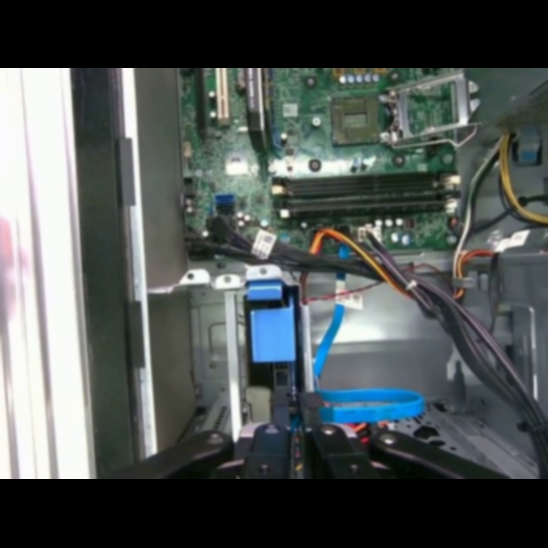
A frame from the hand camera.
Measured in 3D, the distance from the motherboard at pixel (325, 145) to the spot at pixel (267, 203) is 7.4 cm.
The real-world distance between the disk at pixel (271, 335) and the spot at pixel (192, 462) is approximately 7.9 cm.
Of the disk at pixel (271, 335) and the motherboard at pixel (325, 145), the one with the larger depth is the motherboard.
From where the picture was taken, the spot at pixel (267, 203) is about 30.8 cm away.
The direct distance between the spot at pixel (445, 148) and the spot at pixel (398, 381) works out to 21.9 cm.
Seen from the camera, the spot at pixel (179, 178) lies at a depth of 29.2 cm.
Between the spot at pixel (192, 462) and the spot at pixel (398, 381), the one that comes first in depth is the spot at pixel (192, 462).
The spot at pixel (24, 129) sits 33.6 cm from the camera.
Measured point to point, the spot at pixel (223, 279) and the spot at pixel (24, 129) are 31.6 cm apart.
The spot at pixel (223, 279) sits 16.8 cm from the camera.
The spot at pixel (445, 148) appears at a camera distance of 30.2 cm.
